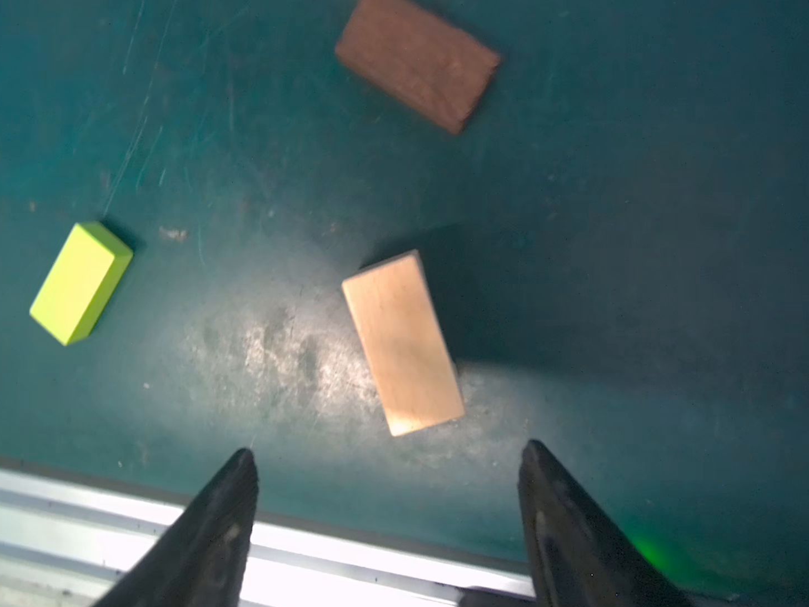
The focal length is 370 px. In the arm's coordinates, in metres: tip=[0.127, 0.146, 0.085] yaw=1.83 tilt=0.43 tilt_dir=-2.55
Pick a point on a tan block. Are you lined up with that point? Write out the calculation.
Tan block: pixel (403, 343)
Where the gripper would land: (393, 385)
Error right in the picture ≈ 0.004 m
Error up in the picture ≈ 0.015 m
Picture right, in the arm's axes = (cos(yaw), sin(yaw)) = (cos(1.83), sin(1.83)) = (-0.256, 0.967)
Picture up, in the arm's axes = (-sin(yaw), cos(yaw)) = (-0.967, -0.256)
Move = error right × picture right + error up × picture up = 0.004 × (-0.256, 0.967) + 0.015 × (-0.967, -0.256) = (-0.016, 0.000) m
New position = tip + move = (0.127, 0.146) + (-0.016, 0.000) = (0.111, 0.146) m
Length of the move = √((-0.016)² + 0.000²) = 0.016 m
Lined up (within 0.02 m)? 0.016 < 0.02, so yes
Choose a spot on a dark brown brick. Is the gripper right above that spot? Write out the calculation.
Dark brown brick: pixel (416, 55)
Where the gripper would land: (393, 385)
Error right in the picture ≈ 0.009 m
Error up in the picture ≈ 0.119 m
Picture right, in the arm's axes = (cos(yaw), sin(yaw)) = (cos(1.83), sin(1.83)) = (-0.256, 0.967)
Picture up, in the arm's axes = (-sin(yaw), cos(yaw)) = (-0.967, -0.256)
Move = error right × picture right + error up × picture up = 0.009 × (-0.256, 0.967) + 0.119 × (-0.967, -0.256) = (-0.117, -0.022) m
New position = tip + move = (0.127, 0.146) + (-0.117, -0.022) = (0.010, 0.124) m
Length of the move = √((-0.117)² + (-0.022)²) = 0.119 m
Lined up (within 0.02 m)? 0.119 ≥ 0.02, so no
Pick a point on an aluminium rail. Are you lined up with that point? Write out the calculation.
Aluminium rail: pixel (15, 494)
Where the gripper would land: (393, 385)
Error right in the picture ≈ -0.213 m
Error up in the picture ≈ -0.081 m
Picture right, in the arm's axes = (cos(yaw), sin(yaw)) = (cos(1.83), sin(1.83)) = (-0.256, 0.967)
Picture up, in the arm's axes = (-sin(yaw), cos(yaw)) = (-0.967, -0.256)
Move = error right × picture right + error up × picture up = -0.213 × (-0.256, 0.967) + (-0.081) × (-0.967, -0.256) = (0.133, -0.185) m
New position = tip + move = (0.127, 0.146) + (0.133, -0.185) = (0.260, -0.039) m
Length of the move = √(0.133² + (-0.185)²) = 0.228 m
Lined up (within 0.02 m)? 0.228 ≥ 0.02, so no
